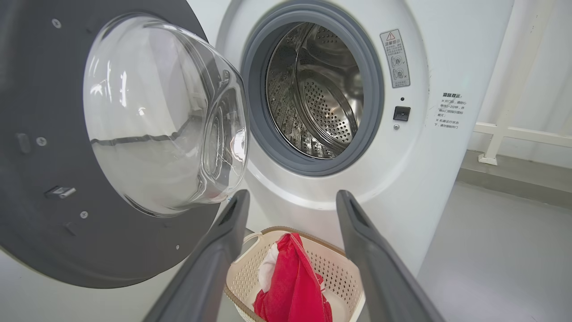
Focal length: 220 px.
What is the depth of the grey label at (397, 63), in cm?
30.9
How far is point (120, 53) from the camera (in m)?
0.231
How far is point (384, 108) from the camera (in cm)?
35.7
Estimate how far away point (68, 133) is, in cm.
19.4
